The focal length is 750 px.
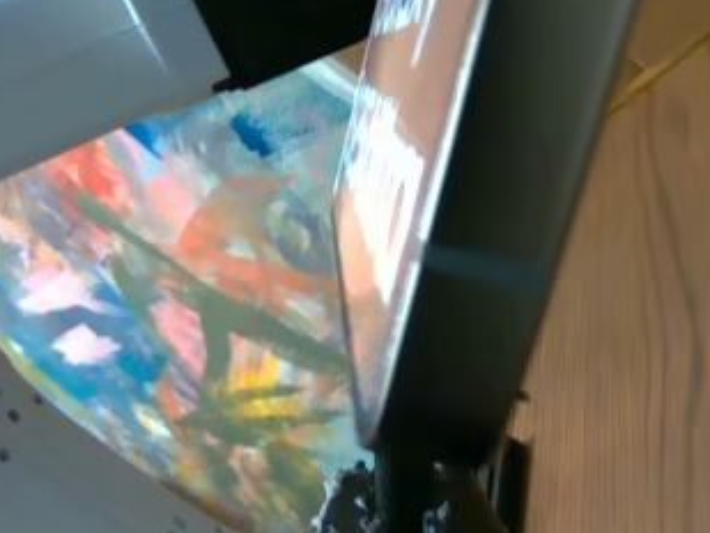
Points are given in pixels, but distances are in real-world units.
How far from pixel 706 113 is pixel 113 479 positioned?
0.522m

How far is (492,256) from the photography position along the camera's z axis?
0.076 meters

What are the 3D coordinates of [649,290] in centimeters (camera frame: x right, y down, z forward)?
(21.3, 1.7, 53.1)

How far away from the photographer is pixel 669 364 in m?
0.469

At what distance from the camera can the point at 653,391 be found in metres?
0.468

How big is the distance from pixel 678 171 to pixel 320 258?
538mm

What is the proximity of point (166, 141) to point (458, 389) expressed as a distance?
925 mm

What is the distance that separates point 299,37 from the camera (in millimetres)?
210

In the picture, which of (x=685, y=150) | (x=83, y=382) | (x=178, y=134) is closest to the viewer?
(x=685, y=150)

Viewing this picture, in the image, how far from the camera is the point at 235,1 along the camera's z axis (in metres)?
0.205

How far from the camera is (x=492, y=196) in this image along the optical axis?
0.238ft

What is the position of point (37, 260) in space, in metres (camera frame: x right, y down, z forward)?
(-0.499, -0.010, 1.196)

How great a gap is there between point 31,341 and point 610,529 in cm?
117.4

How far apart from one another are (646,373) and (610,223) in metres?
0.182

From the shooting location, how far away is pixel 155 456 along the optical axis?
4.967ft

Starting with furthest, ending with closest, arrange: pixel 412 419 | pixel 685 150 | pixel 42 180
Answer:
1. pixel 42 180
2. pixel 685 150
3. pixel 412 419

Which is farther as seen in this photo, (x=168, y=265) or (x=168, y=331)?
(x=168, y=331)

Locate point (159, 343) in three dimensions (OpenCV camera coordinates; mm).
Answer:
(-324, 128, 1261)

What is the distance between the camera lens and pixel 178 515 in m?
0.359

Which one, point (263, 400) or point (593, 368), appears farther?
point (263, 400)

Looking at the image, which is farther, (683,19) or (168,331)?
(168,331)

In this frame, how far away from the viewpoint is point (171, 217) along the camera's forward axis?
1.047 m

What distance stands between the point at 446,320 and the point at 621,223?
0.574m
